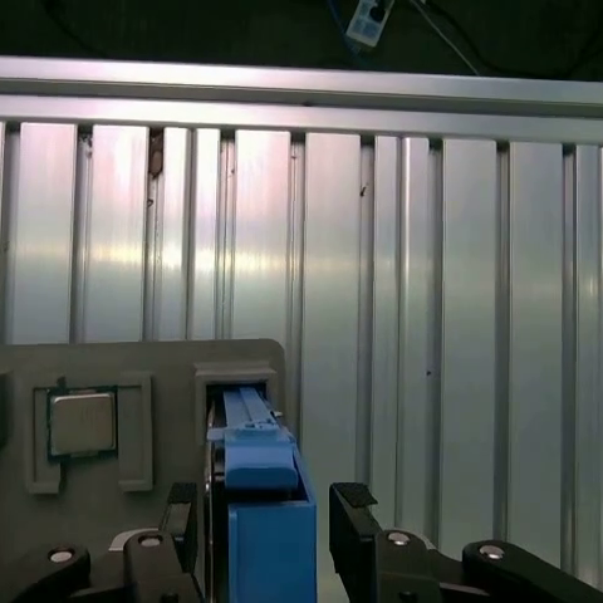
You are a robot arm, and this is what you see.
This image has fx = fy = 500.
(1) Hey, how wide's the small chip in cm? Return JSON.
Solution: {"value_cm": 3.2}
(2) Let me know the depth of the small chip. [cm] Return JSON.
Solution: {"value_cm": 25.4}
